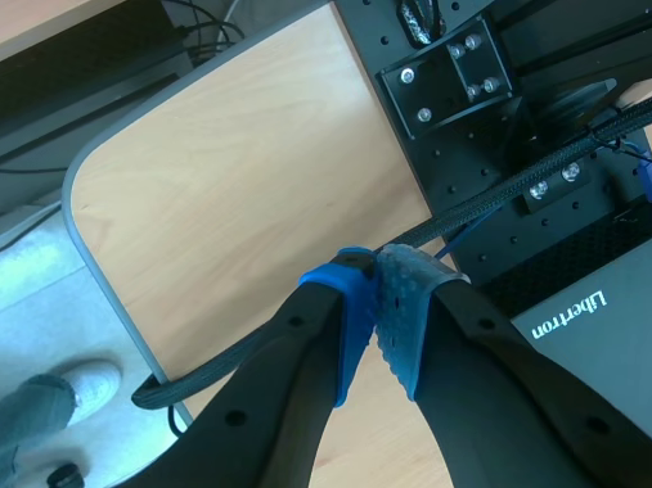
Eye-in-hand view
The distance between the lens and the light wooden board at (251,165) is 14.5 inches.
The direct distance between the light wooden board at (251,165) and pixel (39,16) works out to 7.0 inches.
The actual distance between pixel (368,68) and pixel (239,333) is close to 8.6 inches.
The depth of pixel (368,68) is 14.5 inches.
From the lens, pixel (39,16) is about 13.9 inches away.
